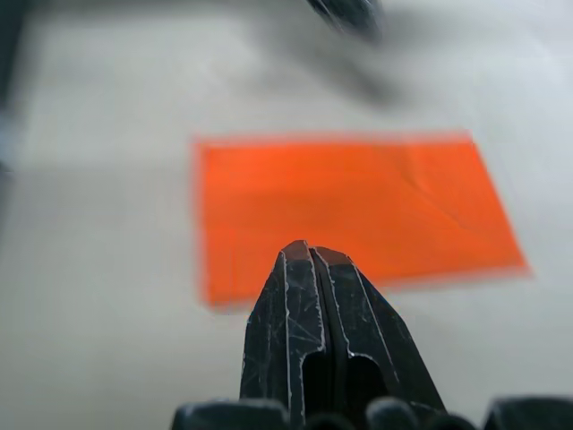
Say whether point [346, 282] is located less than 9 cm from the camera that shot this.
yes
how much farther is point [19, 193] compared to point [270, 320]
8.0 cm
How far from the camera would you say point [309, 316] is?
6.3 cm
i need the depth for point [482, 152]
16.5 cm
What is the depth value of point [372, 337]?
6.2 cm
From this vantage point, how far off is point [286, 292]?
6.7 cm
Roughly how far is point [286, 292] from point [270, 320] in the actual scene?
0.7 cm
